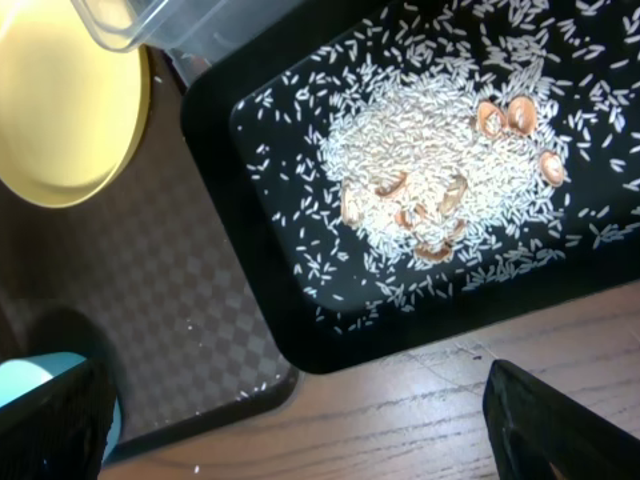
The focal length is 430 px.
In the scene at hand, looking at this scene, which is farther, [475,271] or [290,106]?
[290,106]

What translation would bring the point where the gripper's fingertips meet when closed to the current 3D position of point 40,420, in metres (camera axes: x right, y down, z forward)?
(-0.039, -0.005, -0.028)

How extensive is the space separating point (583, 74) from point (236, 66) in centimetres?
18.0

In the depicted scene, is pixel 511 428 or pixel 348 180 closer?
pixel 511 428

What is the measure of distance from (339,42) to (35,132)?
0.868 feet

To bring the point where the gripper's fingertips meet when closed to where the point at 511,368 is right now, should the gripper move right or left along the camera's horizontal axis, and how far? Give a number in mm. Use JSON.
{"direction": "right", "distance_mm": 43}

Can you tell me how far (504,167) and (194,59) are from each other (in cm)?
20.5

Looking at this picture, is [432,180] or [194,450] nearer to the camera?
[432,180]

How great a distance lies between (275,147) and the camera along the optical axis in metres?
0.277

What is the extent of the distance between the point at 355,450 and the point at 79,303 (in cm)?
25.3

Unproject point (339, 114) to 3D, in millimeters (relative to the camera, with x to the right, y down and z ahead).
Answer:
(11, -75, 260)

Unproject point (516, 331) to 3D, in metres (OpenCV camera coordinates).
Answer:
(0.109, 0.051, 0.247)

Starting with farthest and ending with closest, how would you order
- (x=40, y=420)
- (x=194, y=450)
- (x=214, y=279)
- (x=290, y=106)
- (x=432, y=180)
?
1. (x=194, y=450)
2. (x=214, y=279)
3. (x=290, y=106)
4. (x=432, y=180)
5. (x=40, y=420)

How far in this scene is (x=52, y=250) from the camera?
0.359 metres

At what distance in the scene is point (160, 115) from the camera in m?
0.303

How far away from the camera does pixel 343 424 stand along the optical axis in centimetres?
29.1

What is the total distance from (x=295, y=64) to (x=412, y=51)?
0.230 ft

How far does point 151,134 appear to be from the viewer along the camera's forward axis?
1.009ft

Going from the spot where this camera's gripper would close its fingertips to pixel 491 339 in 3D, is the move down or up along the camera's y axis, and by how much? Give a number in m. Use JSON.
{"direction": "down", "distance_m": 0.022}

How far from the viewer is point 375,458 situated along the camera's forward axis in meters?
0.287

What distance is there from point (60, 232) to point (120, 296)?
3.15 inches

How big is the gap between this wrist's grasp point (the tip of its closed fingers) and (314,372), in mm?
158

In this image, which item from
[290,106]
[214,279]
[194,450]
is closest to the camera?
[290,106]

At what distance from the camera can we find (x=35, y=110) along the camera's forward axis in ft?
1.116

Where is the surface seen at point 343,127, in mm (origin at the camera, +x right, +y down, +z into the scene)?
(14, -67, 260)

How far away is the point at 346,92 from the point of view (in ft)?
0.843

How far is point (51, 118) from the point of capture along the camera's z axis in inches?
13.20
